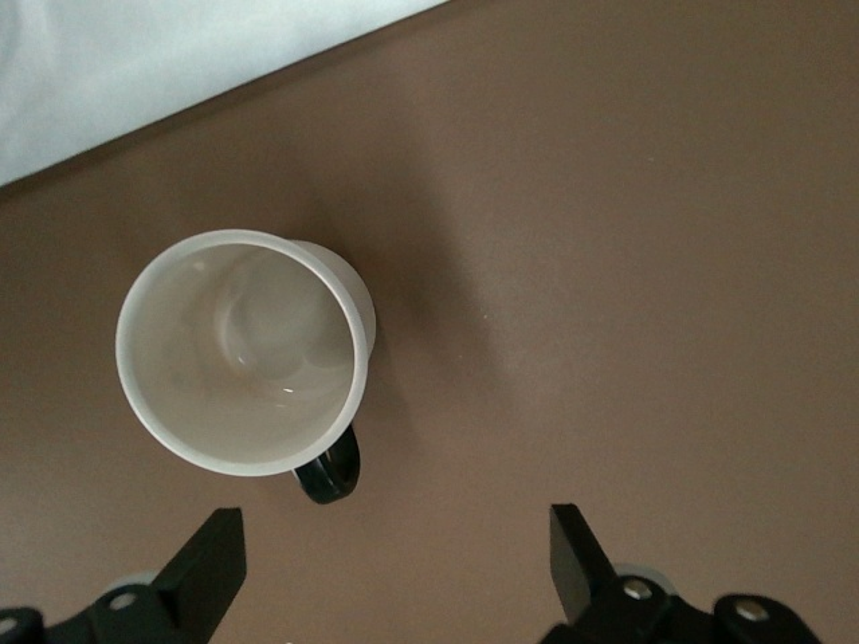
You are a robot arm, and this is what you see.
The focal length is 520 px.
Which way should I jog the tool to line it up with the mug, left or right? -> left
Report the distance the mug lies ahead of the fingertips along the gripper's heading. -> roughly 12.2 centimeters
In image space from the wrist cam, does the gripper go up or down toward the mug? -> up
